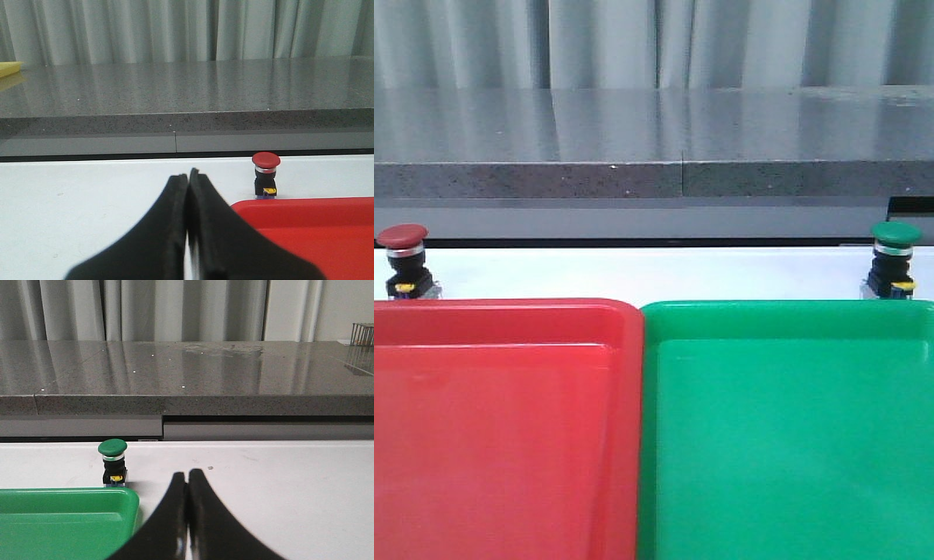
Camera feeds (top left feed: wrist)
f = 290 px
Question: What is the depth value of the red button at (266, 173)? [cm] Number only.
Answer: 39

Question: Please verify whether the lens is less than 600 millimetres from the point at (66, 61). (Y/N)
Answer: N.

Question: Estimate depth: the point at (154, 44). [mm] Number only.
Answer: 1111

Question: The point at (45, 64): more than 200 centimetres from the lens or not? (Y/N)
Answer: N.

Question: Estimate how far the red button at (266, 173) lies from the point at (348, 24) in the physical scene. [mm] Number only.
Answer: 920

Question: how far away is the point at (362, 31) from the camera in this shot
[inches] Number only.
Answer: 42

